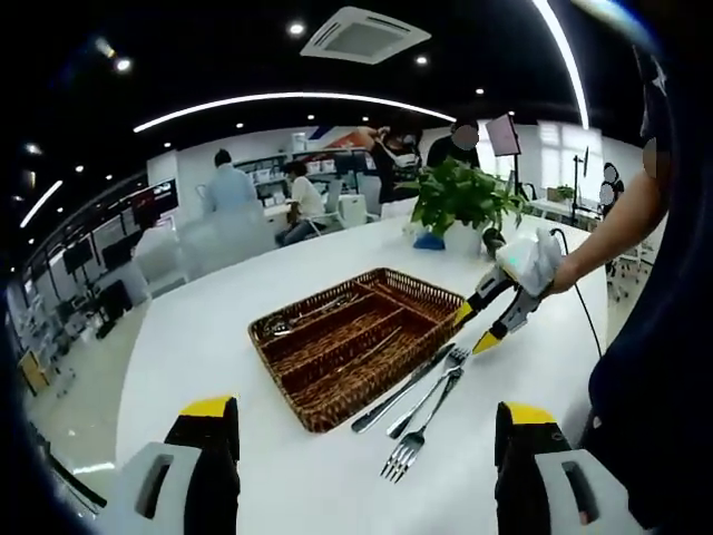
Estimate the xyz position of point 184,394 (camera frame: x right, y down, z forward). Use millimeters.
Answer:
(-338, 194, 297)

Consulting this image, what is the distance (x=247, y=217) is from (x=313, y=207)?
143.2cm

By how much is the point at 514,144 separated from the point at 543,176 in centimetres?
304.8

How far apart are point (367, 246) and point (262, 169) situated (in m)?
4.381

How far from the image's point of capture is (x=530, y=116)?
276.0cm

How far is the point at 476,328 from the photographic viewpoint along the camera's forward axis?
41.4 cm

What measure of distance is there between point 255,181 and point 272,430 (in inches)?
191.61

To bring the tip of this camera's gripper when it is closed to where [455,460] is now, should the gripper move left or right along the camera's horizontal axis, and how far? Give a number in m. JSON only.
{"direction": "right", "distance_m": 0.100}

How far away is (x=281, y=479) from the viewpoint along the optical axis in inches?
7.57

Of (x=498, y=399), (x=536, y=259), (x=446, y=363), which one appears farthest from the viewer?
(x=446, y=363)

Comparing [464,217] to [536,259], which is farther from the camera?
[464,217]

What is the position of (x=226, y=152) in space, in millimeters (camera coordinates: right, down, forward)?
(-1440, -1367, 1756)

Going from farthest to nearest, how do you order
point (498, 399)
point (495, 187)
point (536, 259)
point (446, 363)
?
point (495, 187) → point (446, 363) → point (498, 399) → point (536, 259)

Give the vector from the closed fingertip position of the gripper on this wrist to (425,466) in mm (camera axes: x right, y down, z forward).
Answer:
(65, 150, 80)

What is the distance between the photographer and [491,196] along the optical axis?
0.552m

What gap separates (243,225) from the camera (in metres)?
0.947

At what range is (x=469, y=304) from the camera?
0.357 m

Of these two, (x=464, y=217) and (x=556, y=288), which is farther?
(x=464, y=217)

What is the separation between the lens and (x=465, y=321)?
1.215ft

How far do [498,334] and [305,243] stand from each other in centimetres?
92.7

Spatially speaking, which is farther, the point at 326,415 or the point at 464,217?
the point at 464,217

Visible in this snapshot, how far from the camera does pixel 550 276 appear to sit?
0.235 meters

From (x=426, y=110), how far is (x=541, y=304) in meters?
4.942

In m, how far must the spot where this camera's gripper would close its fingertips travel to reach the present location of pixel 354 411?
0.192

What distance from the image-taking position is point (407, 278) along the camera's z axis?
52.4cm

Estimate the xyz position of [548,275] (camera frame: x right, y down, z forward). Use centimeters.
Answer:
(22.6, -1.5, 23.5)

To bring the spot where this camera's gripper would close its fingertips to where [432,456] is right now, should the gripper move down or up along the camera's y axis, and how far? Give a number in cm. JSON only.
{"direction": "down", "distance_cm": 14.4}
